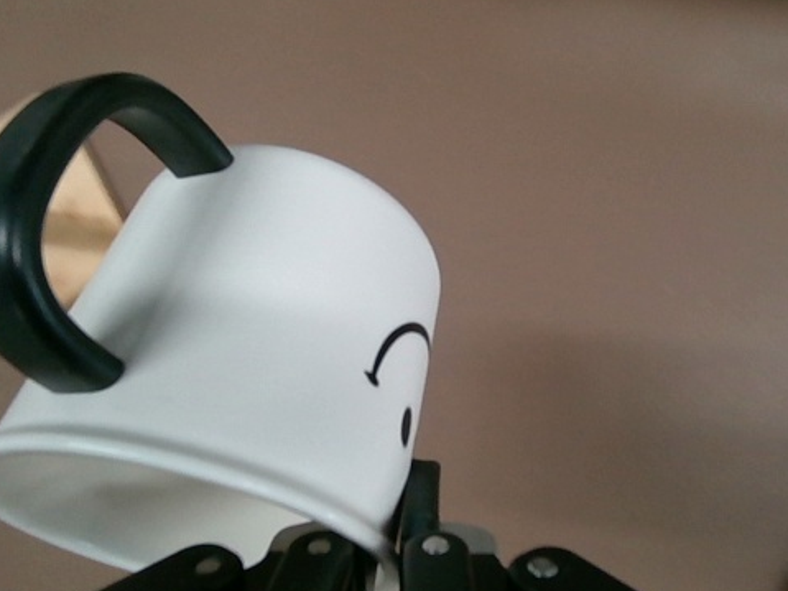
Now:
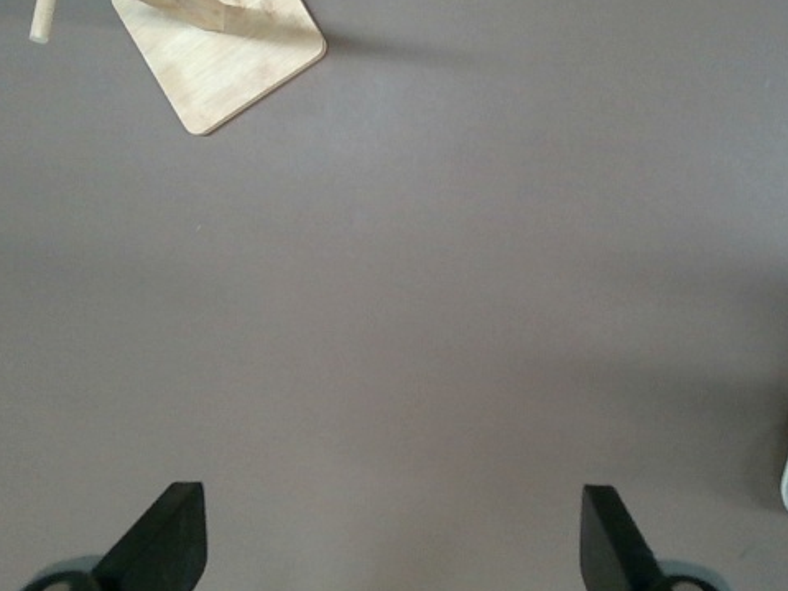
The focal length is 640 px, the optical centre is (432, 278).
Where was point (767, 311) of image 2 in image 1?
[712, 590]
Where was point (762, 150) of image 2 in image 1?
[674, 370]
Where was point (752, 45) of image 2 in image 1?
[645, 243]
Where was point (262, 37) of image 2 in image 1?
[60, 242]
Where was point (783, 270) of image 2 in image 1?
[725, 530]
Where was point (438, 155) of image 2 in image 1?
hidden
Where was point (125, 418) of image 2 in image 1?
out of view
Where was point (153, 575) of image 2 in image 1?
on the gripper
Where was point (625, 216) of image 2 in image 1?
[510, 459]
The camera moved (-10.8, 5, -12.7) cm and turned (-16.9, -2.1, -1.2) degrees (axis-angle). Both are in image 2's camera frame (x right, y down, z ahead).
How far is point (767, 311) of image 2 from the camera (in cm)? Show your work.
Match in image 1: (712, 590)
Lens distortion: small
Without the rotation = (712, 590) rotated by (16.9, 2.1, 1.2) degrees = (709, 389)
Disparity in y = 389 - 311 = 78 px
Pixels from centre = 389 - 278 = 111 px
Depth = (focal length * move down - pixels from centre * move ahead) / disparity = (640 * 5 - 111 * (-12.7)) / 78 = (3200 - (-1409.7)) / 78 = 4609.7 / 78 = 59.1 cm
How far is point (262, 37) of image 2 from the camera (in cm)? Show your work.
Match in image 1: (60, 242)
Lens distortion: small
Without the rotation = (60, 242) rotated by (16.9, 2.1, 1.2) degrees = (71, 38)
Disparity in x = 71 - 262 = -191 px
Pixels from centre = 71 - 432 = -361 px
Depth = (focal length * move right - pixels from centre * move ahead) / disparity = (640 * (-10.8) - (-361) * (-12.7)) / (-191) = (-6912 - 4584.7) / (-191) = -11496.7 / (-191) = 60.2 cm
